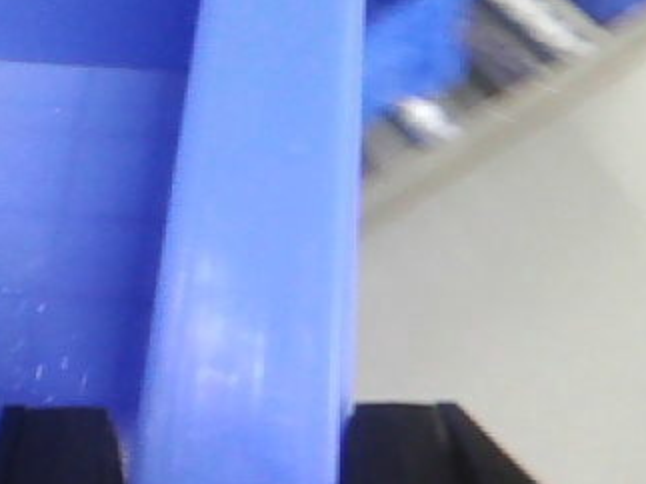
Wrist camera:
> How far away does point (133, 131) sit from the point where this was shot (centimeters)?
33 cm.
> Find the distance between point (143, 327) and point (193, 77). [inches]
9 in.
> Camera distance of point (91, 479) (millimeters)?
92 mm.
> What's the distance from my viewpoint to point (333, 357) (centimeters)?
11 cm.
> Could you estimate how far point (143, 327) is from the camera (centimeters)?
35 cm.
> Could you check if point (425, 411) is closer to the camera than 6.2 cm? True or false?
False.
